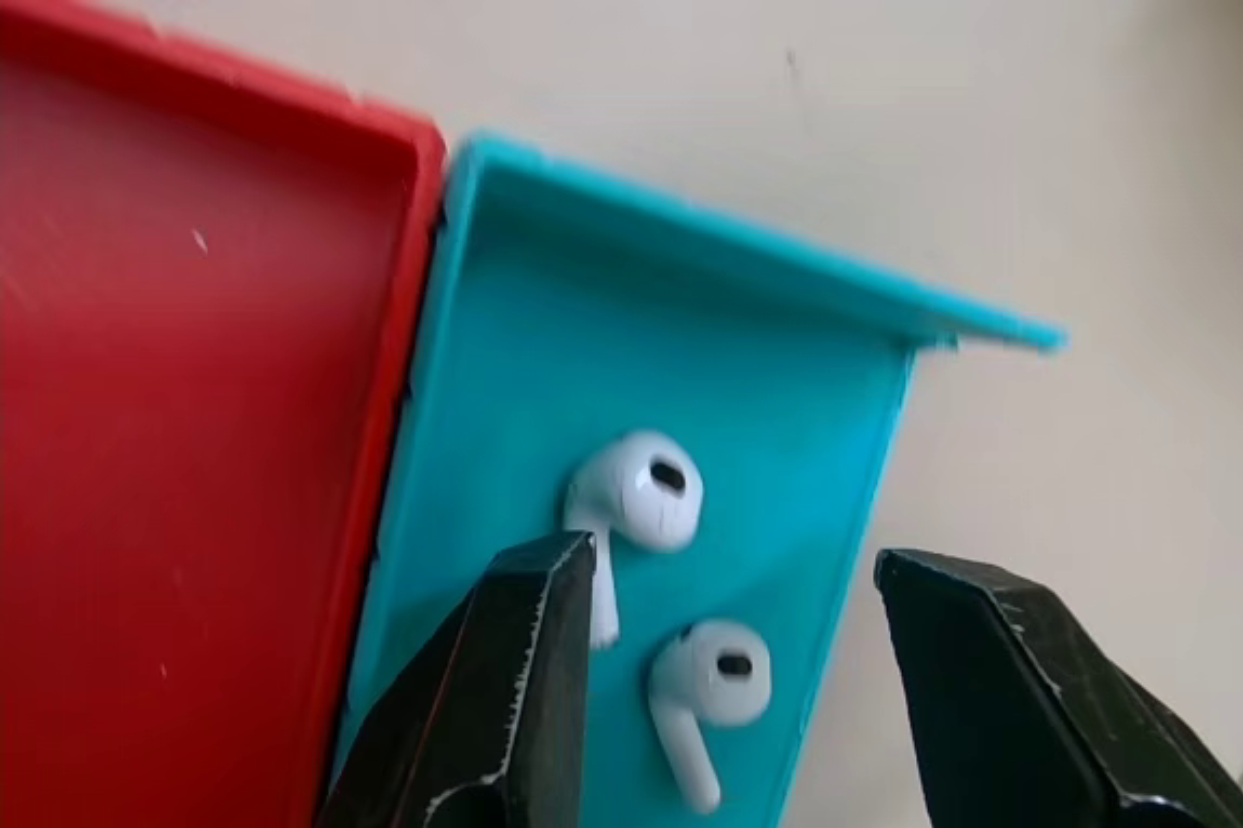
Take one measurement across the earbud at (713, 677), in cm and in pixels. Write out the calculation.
Physical size ≈ 2.4 cm
Endpoints: (670, 765), (739, 625)
Size in the image = √((739 - 670)² + (765 - 625)²) = 156 px
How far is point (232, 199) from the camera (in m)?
0.087
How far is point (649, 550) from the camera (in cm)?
11.5
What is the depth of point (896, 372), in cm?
12.6
